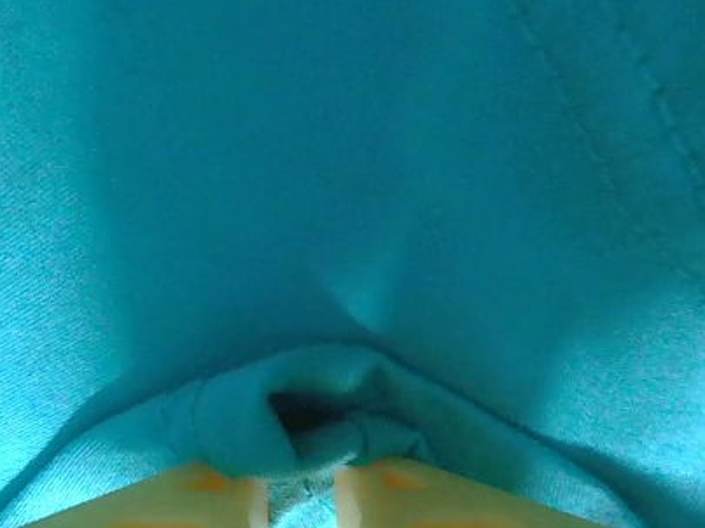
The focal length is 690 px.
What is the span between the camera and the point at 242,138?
65 millimetres

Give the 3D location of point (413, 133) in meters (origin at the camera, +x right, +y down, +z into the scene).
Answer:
(0.005, -0.012, 0.062)

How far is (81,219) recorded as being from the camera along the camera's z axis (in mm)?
71

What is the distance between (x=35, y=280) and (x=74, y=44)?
29 millimetres

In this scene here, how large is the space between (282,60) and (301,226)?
0.02 meters

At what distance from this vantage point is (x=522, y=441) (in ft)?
0.26

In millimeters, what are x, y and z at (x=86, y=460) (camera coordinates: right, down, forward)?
(-34, 25, 87)

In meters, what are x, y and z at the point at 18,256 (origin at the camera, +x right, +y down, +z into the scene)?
(-0.038, -0.001, 0.074)

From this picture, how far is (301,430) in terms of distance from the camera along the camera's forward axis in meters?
0.08

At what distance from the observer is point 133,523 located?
2.77 inches

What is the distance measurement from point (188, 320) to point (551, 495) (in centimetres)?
4.6

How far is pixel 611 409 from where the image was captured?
3.03 inches

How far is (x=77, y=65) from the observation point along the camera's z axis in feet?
0.20

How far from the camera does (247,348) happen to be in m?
0.08

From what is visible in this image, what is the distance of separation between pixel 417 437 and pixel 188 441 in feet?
0.09

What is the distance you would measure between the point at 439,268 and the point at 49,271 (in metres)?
0.04

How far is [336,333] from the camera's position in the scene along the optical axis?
76mm
